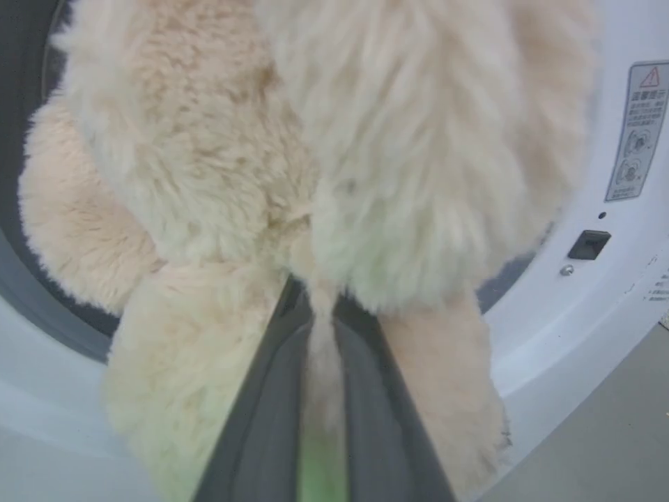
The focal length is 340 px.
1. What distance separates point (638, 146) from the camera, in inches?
Around 7.4in.
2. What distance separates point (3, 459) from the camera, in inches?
Around 10.4in.
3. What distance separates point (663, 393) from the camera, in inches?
Around 30.2in.
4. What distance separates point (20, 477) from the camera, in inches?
Around 11.3in.
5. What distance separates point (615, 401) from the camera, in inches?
Around 28.6in.
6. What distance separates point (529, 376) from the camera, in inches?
Around 11.1in.
